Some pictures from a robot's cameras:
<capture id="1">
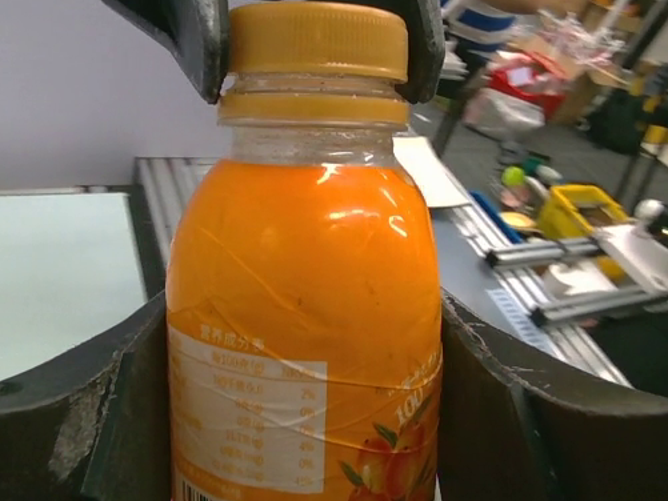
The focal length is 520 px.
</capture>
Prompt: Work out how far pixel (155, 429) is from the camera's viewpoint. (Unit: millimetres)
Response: The depth is 107 mm.

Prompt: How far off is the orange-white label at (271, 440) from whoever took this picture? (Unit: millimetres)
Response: I'd estimate 92 mm.

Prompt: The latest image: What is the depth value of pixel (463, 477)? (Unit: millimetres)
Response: The depth is 106 mm.

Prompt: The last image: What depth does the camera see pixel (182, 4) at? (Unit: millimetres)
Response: 98 mm or so.

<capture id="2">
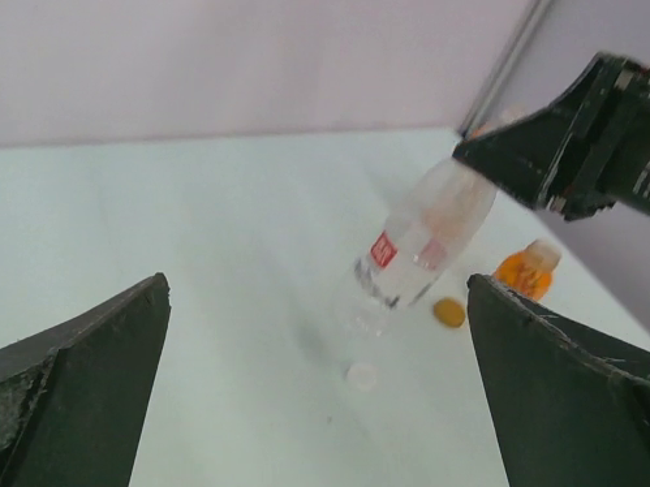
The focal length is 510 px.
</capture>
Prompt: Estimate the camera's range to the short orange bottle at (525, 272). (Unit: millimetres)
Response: That's 612 mm.

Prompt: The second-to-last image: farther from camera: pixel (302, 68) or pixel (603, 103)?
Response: The more distant is pixel (603, 103).

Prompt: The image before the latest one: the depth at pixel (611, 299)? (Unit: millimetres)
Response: The depth is 850 mm.

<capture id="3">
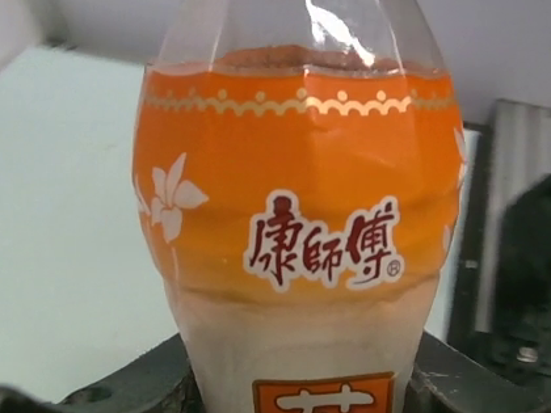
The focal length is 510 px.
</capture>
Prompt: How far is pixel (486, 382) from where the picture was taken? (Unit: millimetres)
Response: Approximately 78 mm.

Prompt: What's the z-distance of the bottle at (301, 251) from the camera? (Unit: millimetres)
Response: About 72 mm from the camera.

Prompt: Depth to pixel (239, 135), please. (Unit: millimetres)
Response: About 72 mm.

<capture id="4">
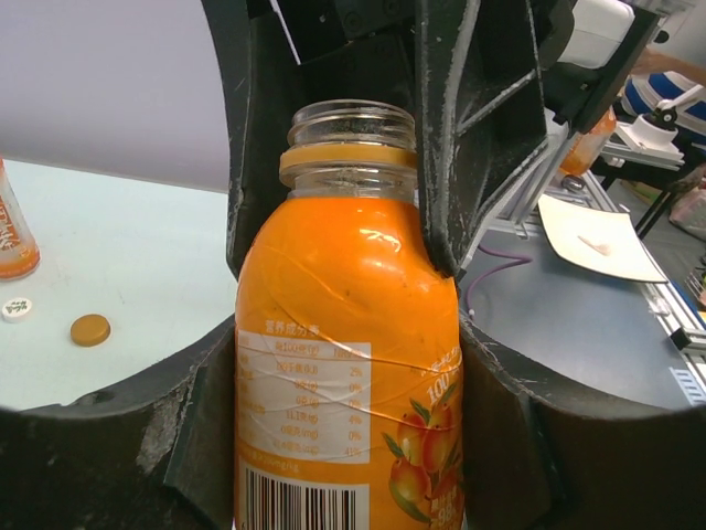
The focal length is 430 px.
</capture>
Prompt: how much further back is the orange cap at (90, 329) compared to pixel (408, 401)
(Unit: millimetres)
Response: By about 406 mm.

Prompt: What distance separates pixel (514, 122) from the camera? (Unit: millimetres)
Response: About 148 mm.

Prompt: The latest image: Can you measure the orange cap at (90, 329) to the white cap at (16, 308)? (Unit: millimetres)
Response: Around 92 mm.

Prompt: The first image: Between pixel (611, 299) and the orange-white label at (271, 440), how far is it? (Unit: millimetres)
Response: Just about 886 mm.

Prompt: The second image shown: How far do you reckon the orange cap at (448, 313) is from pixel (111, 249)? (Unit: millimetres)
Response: About 407 mm.

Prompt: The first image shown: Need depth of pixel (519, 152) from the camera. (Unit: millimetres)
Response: The camera is 2892 mm from pixel (519, 152).

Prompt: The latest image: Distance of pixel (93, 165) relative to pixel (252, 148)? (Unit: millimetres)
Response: I'd say 789 mm.

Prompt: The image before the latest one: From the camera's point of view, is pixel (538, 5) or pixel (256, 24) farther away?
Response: Pixel (538, 5), I'd say.

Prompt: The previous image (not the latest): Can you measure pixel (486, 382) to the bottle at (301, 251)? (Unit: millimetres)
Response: Best guess: 37 mm.

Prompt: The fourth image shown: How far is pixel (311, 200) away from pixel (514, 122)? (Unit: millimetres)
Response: Roughly 84 mm.

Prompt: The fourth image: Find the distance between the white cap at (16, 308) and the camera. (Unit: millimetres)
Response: 503 mm or so.

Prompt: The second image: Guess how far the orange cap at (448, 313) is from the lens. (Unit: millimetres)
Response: Approximately 639 mm.

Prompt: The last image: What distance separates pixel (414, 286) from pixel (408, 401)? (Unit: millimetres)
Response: I'd say 26 mm.

